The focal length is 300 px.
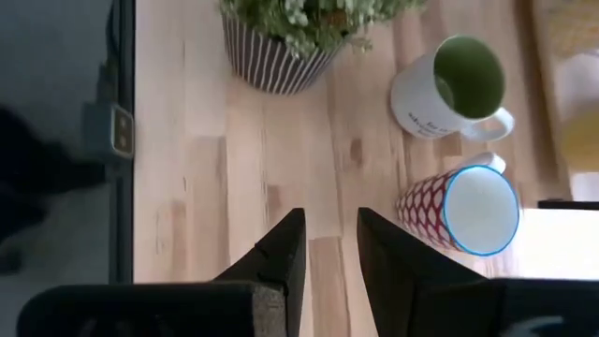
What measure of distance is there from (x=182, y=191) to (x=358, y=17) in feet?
0.794

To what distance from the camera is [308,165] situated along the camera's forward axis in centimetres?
36.0

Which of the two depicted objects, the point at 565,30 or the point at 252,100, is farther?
the point at 565,30

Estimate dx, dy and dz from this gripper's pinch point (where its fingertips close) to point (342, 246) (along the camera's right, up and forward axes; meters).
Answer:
(0.032, -0.073, 0.247)

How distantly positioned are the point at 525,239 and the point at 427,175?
0.565ft

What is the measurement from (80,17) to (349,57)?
1.004 feet

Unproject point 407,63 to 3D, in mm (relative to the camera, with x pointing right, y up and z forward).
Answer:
(137, 142, 407)

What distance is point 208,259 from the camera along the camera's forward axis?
32.3cm

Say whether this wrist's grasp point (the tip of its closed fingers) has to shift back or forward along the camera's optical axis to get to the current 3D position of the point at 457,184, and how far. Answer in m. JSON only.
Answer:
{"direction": "forward", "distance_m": 0.173}

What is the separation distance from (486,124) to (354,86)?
16.3cm

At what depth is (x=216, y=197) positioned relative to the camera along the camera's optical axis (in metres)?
0.332

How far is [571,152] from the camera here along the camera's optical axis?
0.381 m

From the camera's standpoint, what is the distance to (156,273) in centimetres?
31.0

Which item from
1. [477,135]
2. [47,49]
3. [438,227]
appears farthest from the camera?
[477,135]

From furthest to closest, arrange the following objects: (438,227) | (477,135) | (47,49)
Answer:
(477,135)
(47,49)
(438,227)

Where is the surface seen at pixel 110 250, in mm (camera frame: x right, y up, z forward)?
(-197, -83, 303)

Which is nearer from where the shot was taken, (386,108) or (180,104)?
(180,104)

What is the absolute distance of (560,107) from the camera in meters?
0.396

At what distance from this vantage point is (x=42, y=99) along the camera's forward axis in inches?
12.04

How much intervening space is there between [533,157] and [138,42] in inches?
21.26

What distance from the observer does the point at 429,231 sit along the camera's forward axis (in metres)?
0.303

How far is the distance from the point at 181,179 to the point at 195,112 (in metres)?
0.076

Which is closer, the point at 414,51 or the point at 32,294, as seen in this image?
the point at 32,294

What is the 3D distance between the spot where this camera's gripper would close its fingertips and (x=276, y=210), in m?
0.241

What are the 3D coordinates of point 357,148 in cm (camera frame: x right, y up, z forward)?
(6.4, 2.5, 37.6)

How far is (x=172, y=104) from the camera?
1.094 feet

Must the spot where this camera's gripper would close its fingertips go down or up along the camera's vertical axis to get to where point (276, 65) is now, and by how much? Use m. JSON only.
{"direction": "up", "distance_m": 0.114}
